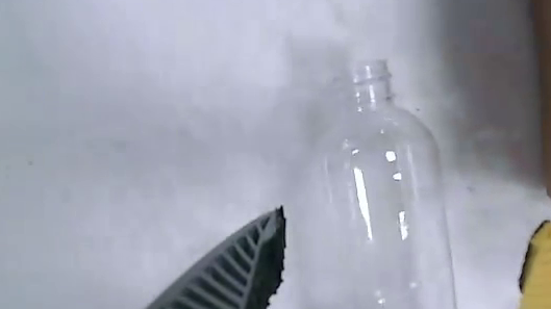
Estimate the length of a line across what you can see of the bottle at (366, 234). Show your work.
Actual size ~ 5.6 cm
Edges: (302, 241), (446, 226)
Size in pixels = sqrt((446 - 302)**2 + (241 - 226)**2) = 145 px
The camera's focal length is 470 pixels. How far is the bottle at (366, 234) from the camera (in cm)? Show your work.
Depth = focal length * actual size / size in pixels = 470 * 5.6 / 145 = 18.2 cm
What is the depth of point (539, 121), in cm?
16.6
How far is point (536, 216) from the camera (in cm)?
17.6
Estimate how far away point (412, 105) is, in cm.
17.1
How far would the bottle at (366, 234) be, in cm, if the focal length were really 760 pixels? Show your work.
Depth = focal length * actual size / size in pixels = 760 * 5.6 / 145 = 29.4 cm
